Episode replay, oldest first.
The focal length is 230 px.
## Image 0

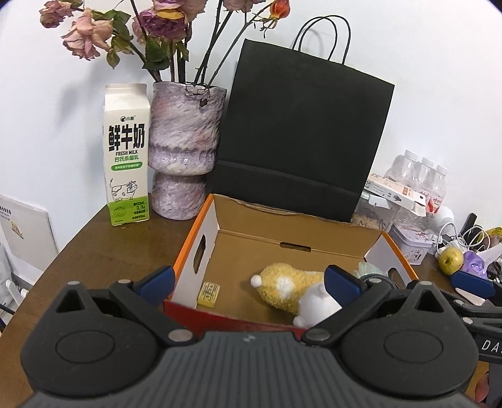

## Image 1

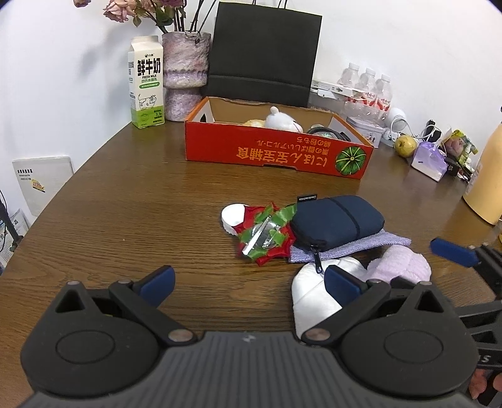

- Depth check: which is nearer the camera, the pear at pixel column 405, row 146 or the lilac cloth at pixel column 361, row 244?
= lilac cloth
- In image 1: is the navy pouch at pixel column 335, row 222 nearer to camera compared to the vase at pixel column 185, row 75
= yes
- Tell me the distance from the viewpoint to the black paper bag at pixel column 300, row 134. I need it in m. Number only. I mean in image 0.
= 0.343
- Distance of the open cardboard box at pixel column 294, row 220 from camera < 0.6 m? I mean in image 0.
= yes
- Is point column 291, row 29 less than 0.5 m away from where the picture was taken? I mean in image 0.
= yes
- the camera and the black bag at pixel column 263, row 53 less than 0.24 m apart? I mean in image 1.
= no
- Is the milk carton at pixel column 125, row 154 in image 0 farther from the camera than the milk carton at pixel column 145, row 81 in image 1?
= no
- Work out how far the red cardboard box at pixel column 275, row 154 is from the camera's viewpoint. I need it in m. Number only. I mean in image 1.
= 0.376
